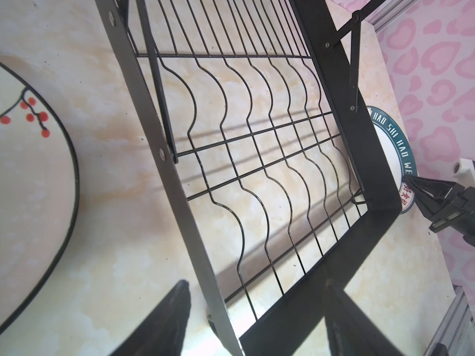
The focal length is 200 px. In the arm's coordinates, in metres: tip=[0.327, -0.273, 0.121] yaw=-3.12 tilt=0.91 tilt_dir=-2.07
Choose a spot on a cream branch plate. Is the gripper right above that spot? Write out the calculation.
Cream branch plate: at (18, 184)
Where the gripper would land: (188, 269)
Error right in the picture ≈ -0.118 m
Error up in the picture ≈ 0.058 m
Picture right, in the arm's axes = (cos(yaw), sin(yaw)) = (cos(-3.12), sin(-3.12)) = (-1.000, -0.022)
Picture up, in the arm's axes = (-sin(yaw), cos(yaw)) = (0.022, -1.000)
Move = error right × picture right + error up × picture up = -0.118 × (-1.000, -0.022) + 0.058 × (0.022, -1.000) = (0.119, -0.055) m
Goal = tip + move = (0.327, -0.273) + (0.119, -0.055) = (0.446, -0.328) m
Distance to move = √(0.119² + (-0.055)²) = 0.131 m
Lined up (within 0.02 m)? 0.131 ≥ 0.02, so no
